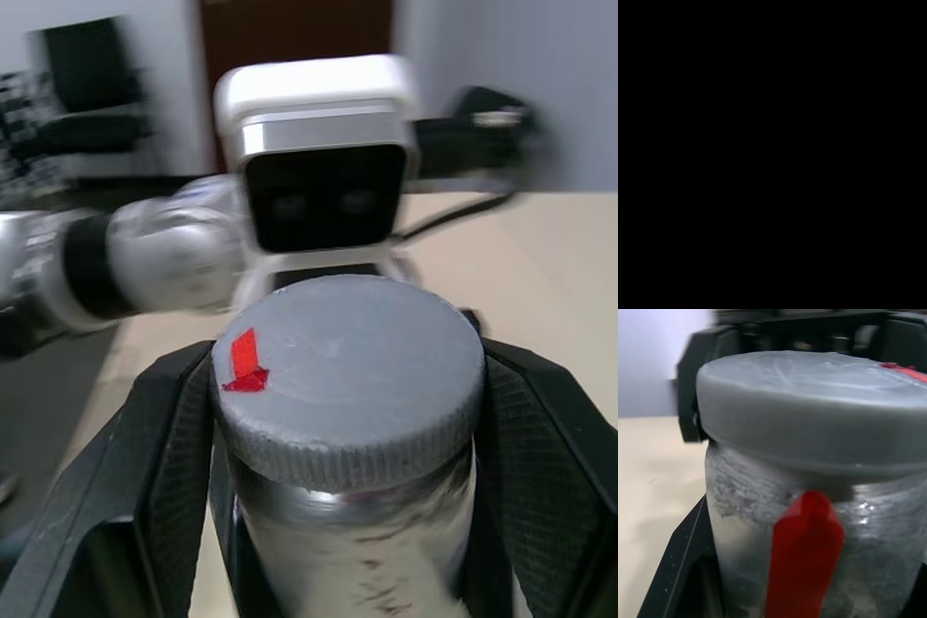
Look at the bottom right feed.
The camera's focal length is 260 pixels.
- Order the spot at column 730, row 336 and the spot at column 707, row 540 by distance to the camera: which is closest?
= spot at column 707, row 540
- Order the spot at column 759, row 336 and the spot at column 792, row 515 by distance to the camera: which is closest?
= spot at column 792, row 515
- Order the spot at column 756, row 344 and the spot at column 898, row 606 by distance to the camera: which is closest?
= spot at column 898, row 606
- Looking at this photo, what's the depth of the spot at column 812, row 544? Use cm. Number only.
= 5.8
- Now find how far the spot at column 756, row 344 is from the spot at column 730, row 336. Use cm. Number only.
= 1.1
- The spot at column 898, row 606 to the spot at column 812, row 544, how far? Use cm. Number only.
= 2.7
